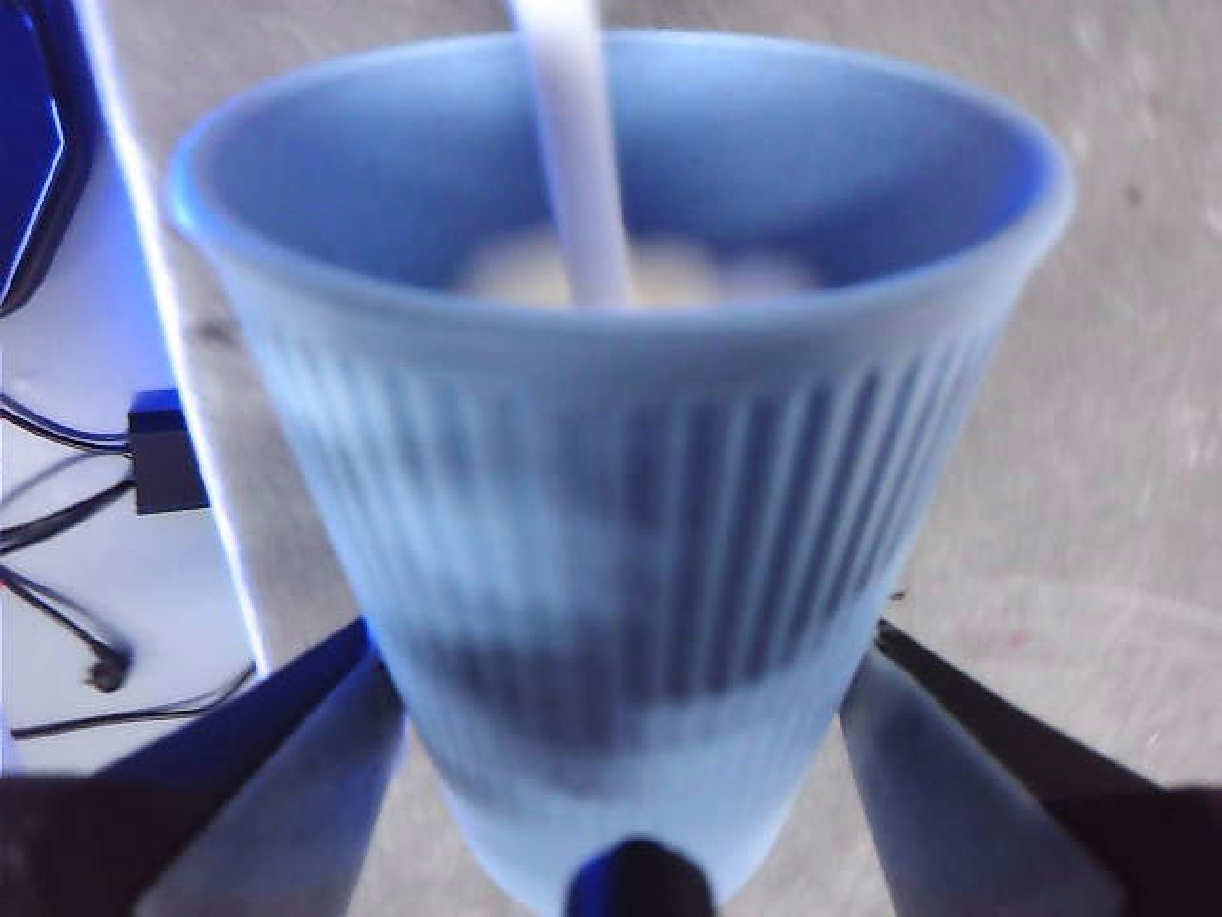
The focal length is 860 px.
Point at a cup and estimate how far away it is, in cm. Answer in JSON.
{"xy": [621, 530], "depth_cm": 6.6}
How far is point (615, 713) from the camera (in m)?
0.081
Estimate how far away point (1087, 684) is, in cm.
36.2
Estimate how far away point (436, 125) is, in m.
0.104
